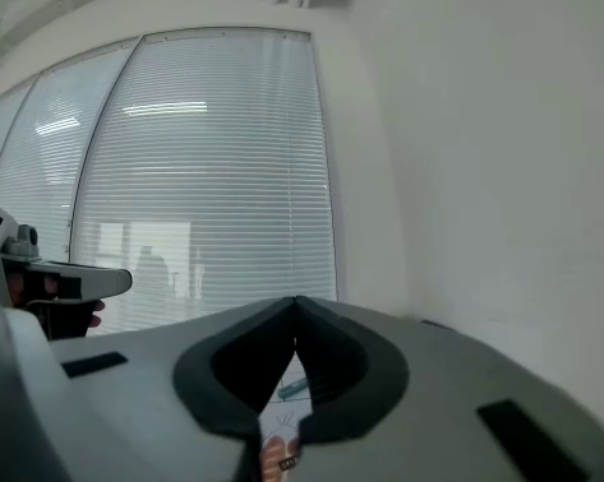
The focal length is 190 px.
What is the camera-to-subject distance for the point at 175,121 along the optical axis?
0.600 metres

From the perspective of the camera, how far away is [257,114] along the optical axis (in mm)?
668

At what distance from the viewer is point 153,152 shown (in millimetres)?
583

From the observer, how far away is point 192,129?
0.614 metres

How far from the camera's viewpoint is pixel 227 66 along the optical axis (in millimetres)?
647

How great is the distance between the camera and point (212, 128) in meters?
0.632

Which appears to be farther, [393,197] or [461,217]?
[393,197]

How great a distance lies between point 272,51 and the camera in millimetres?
692

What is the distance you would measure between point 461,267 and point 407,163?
16.35 inches

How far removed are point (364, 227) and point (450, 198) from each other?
1.016 feet

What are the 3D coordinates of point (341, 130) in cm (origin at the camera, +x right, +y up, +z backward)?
(17.0, 45.7, -71.4)

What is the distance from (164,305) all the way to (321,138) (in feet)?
2.850

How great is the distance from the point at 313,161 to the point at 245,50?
2.391 feet

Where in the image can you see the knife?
[293,388]

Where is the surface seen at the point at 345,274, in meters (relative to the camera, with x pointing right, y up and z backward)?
(0.152, -0.121, -0.679)

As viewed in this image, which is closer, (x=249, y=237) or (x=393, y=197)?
(x=249, y=237)

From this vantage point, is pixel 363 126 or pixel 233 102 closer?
pixel 233 102

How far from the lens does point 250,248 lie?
25.82 inches
